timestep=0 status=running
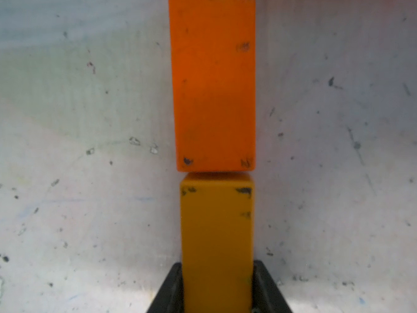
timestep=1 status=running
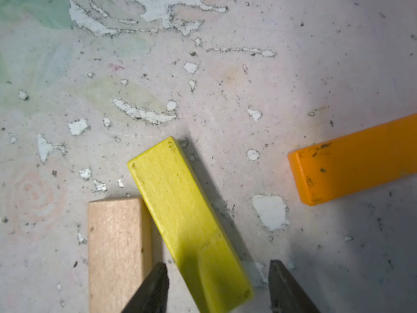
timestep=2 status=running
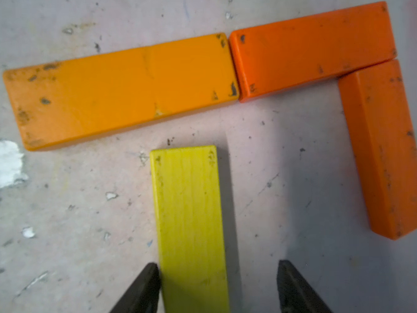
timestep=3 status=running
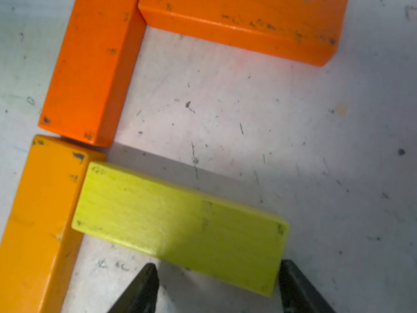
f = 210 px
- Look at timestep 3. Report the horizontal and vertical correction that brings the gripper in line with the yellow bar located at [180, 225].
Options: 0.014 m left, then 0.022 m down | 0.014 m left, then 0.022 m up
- 0.014 m left, then 0.022 m up
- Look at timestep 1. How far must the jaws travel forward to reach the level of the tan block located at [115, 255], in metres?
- 0.014 m.
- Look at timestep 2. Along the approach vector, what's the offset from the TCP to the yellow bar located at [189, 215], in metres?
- 0.006 m.
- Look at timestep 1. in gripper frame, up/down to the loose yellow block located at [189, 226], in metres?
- 0.006 m up.
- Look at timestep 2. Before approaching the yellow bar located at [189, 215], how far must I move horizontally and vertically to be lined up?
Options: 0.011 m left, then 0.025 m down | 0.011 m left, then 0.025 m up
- 0.011 m left, then 0.025 m up
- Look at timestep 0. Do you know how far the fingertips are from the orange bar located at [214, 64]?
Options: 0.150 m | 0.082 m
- 0.082 m
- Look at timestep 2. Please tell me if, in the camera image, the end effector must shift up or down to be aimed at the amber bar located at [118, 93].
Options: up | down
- up
